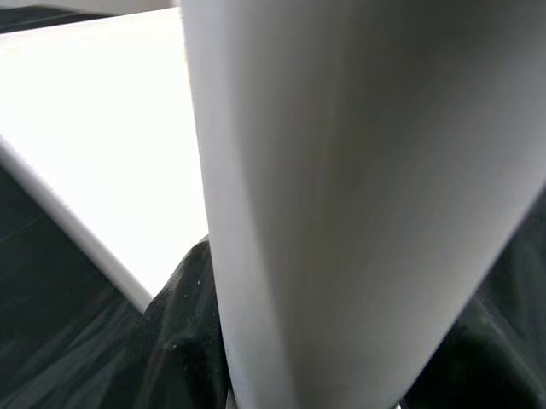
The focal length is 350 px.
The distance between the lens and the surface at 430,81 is 41 millimetres.
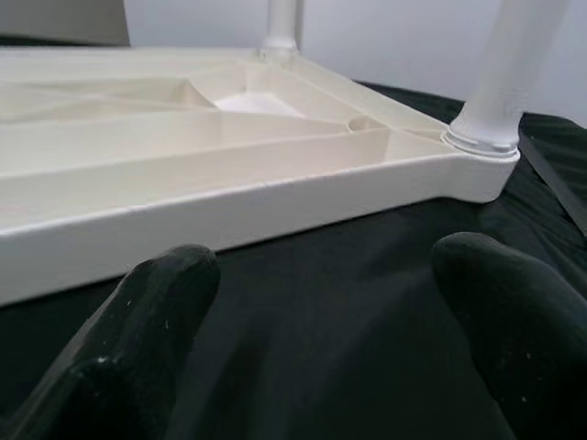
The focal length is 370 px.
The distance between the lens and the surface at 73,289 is 157 millimetres.
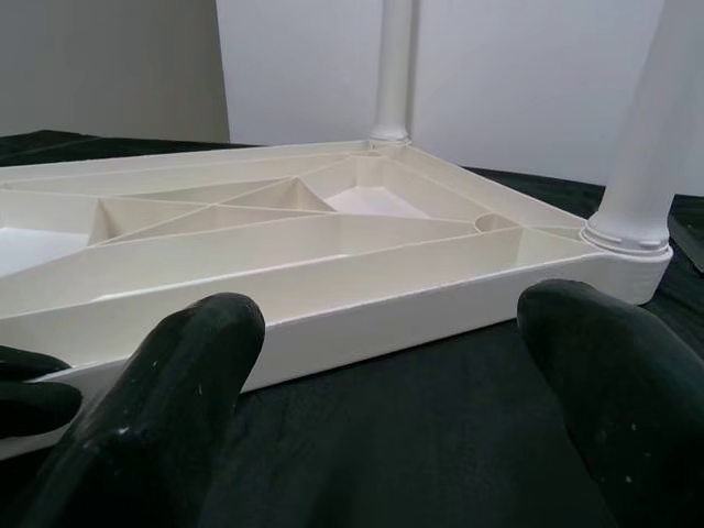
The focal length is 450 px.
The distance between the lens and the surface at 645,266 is 240 millimetres.
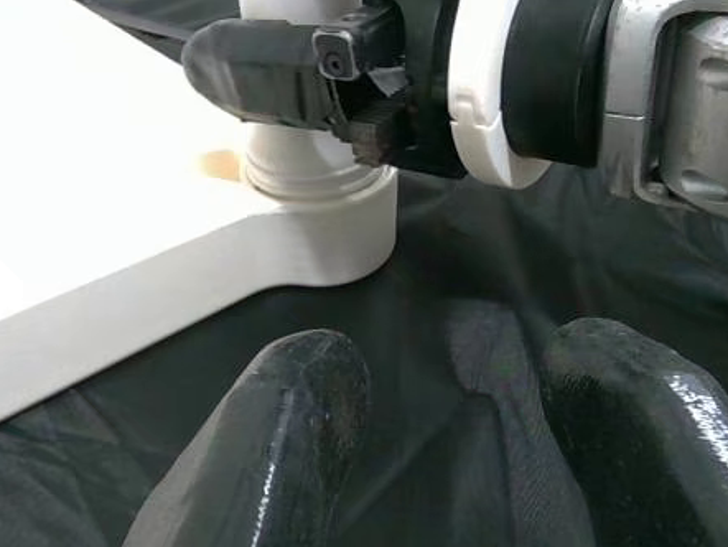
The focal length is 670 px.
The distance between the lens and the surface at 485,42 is 141 millimetres.
